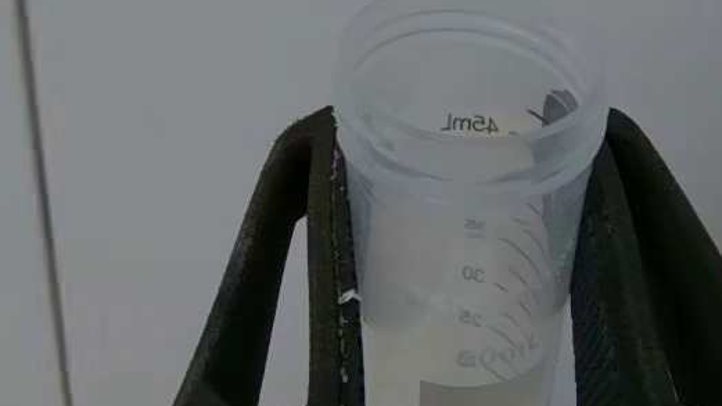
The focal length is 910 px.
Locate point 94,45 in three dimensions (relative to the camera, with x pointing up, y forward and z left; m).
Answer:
(0.061, 0.345, 0.102)

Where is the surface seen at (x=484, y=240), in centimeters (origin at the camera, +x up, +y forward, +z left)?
(-0.6, 14.3, -2.0)

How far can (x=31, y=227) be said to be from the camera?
394 millimetres

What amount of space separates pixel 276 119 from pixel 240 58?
3.1 centimetres

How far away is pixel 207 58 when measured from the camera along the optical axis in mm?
351

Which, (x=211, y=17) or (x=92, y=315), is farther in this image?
(x=92, y=315)

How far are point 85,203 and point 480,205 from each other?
28.3 cm

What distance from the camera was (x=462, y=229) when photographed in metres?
0.14

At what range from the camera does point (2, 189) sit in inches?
15.01

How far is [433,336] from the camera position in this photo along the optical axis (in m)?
0.15

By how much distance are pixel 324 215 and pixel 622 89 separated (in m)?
0.26

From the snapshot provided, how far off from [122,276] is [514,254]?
0.979 ft

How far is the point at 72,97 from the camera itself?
35.8 centimetres

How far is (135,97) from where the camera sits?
359 mm

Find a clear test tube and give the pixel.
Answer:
(464, 215)

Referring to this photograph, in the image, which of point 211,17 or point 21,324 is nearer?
point 211,17

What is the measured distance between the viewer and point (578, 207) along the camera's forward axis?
14.7cm
